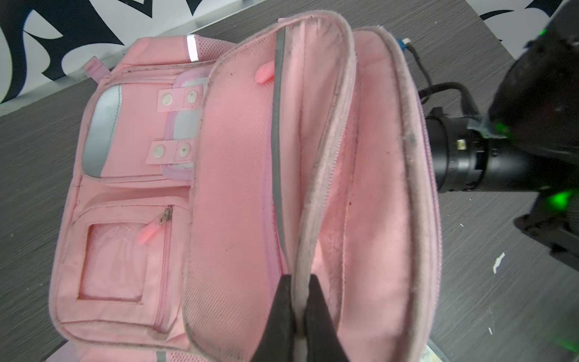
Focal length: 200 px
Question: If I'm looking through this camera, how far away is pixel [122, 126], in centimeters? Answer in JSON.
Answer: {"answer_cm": 25.4}

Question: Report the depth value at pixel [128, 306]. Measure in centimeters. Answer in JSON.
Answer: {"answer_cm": 20.2}

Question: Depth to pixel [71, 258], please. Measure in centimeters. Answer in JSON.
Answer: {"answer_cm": 21.0}

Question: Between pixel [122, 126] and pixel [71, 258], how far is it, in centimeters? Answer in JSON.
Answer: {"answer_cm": 14.5}

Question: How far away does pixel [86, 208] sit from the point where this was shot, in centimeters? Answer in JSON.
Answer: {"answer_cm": 22.3}

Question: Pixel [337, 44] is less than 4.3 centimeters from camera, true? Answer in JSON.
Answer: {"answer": false}

